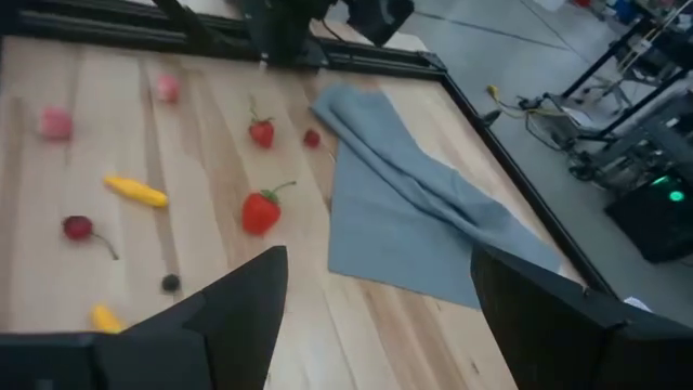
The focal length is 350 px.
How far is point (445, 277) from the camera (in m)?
0.45
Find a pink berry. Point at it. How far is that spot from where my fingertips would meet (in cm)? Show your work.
Where the fingertips would meet: pixel (381, 256), depth ~ 10.9 cm
Pink berry: pixel (56, 118), depth ~ 35.4 cm
Forward = object depth - fingertip depth = 35.4 - 10.9 = 24.5 cm
Right of the fingertips ~ -30.7 cm
Down from the fingertips ~ -9.8 cm
Total distance = sqrt(forward**2 + right**2 + down**2) = sqrt(24.5**2 + (-30.7)**2 + (-9.8)**2) = 40.5 cm
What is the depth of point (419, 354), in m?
0.38
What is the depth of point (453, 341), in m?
0.40
